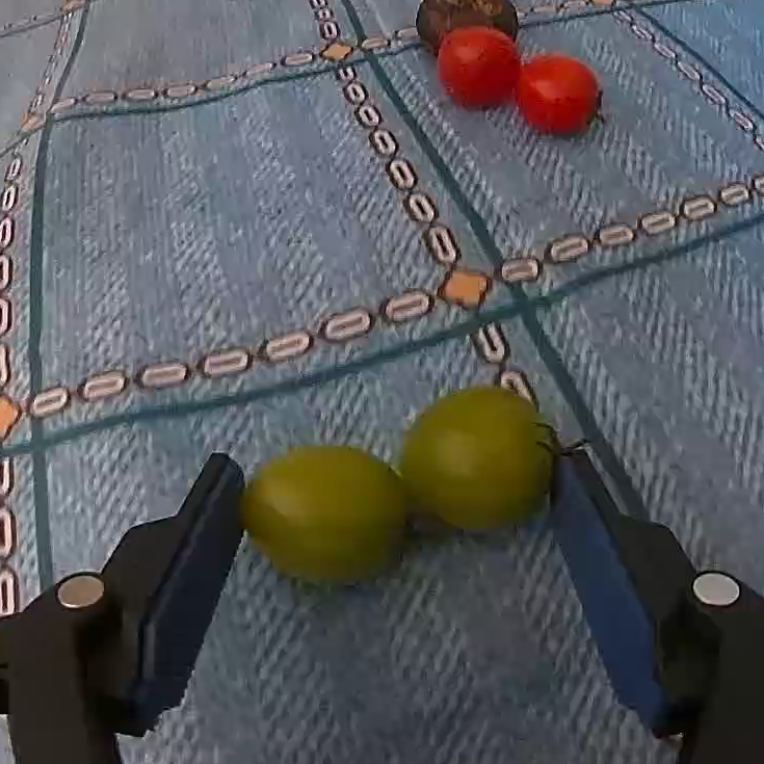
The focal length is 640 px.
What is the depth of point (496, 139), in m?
0.198
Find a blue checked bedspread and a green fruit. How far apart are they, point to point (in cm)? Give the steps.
Blue checked bedspread: pixel (134, 193), depth ~ 19.1 cm
Green fruit: pixel (325, 512), depth ~ 10.6 cm
Gap across the image ~ 10.1 cm
Depth gap = 19.1 - 10.6 = 8.5 cm
Total distance = sqrt(gap across the image**2 + depth gap**2) = sqrt(10.1**2 + 8.5**2) = 13.2 cm
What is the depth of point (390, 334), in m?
0.155
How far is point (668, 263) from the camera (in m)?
0.164
